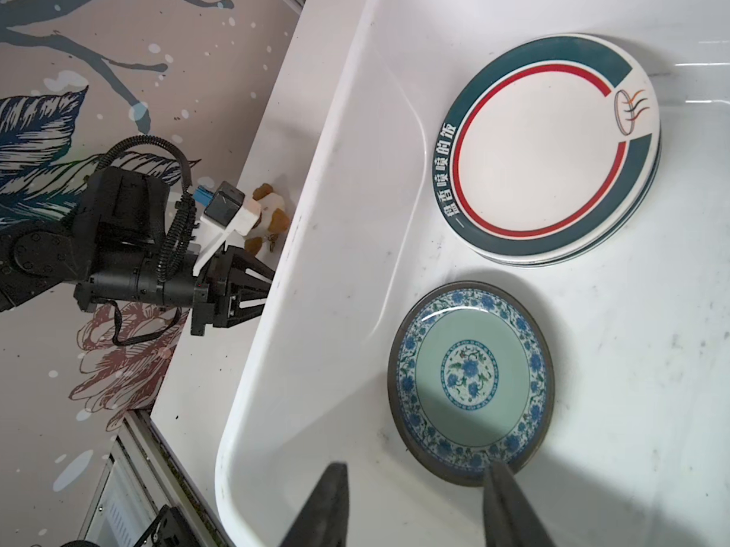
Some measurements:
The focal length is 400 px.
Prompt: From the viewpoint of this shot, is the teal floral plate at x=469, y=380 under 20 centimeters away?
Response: No

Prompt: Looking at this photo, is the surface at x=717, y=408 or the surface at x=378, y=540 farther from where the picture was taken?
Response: The surface at x=378, y=540

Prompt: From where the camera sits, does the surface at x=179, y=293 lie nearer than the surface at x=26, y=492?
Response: Yes

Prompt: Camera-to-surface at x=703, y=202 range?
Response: About 24.6 centimeters

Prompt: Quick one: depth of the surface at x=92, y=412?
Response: About 71.0 centimeters

